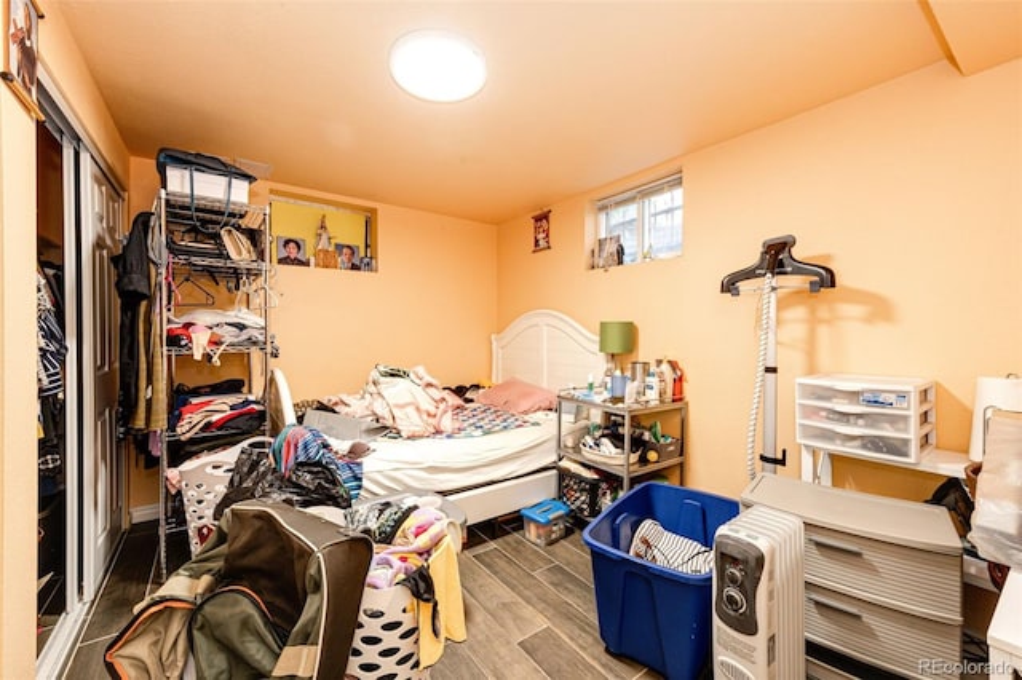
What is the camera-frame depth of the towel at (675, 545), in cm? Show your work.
Opposite edges: (633, 535), (713, 564)
Physical size parallel to the image plane ≈ 37.7 cm
Apparent size = √((713 - 633)² + (564 - 535)²) = 85 px
Focal length ≈ 430 px
Depth = focal length · physical size / apparent size = 430 · 37.7 / 85 = 190.7 cm
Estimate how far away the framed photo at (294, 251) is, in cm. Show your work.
Opposite edges: (277, 261), (308, 261)
Physical size parallel to the image plane ≈ 24.7 cm
Apparent size = 308 - 277 = 31 px
Depth = focal length · physical size / apparent size = 430 · 24.7 / 31 = 342.6 cm
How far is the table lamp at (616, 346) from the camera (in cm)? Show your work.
Opposite edges: (612, 321), (612, 371)
Physical size parallel to the image plane ≈ 34.5 cm
Apparent size = 371 - 321 = 50 px
Depth = focal length · physical size / apparent size = 430 · 34.5 / 50 = 296.7 cm
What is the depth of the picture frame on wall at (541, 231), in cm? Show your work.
Opposite edges: (541, 211), (541, 251)
Physical size parallel to the image plane ≈ 35.3 cm
Apparent size = 251 - 211 = 40 px
Depth = focal length · physical size / apparent size = 430 · 35.3 / 40 = 379.5 cm
